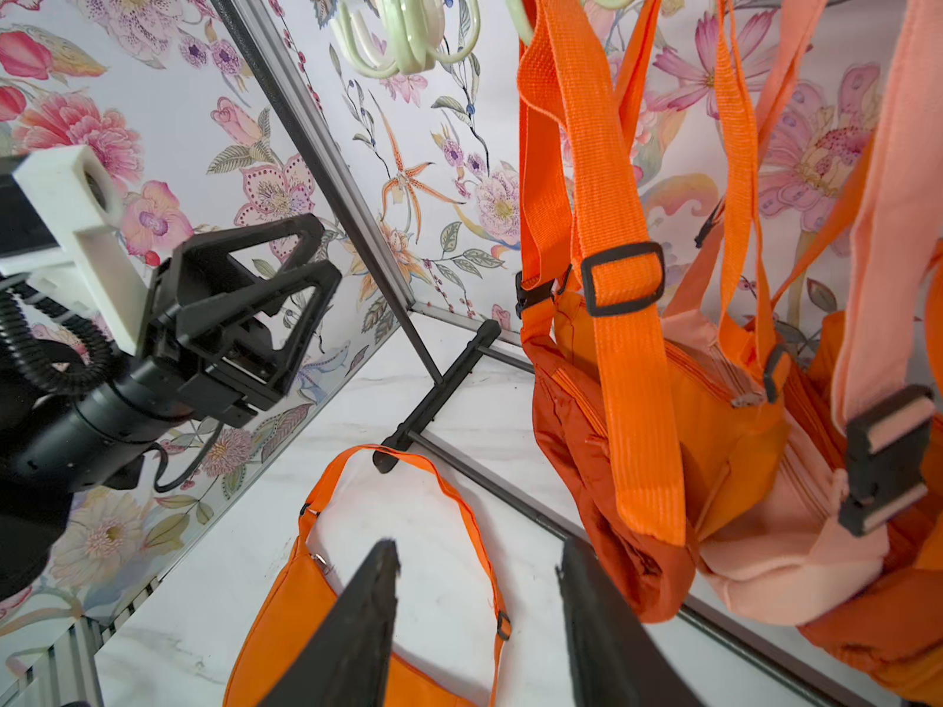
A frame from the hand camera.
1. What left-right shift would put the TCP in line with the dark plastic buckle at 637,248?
Right: 7.6 cm.
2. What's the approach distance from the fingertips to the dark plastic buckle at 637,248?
Around 12.7 cm.
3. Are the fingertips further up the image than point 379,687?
Yes.
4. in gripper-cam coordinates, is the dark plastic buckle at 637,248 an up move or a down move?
Up.
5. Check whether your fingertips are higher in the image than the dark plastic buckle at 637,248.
No.
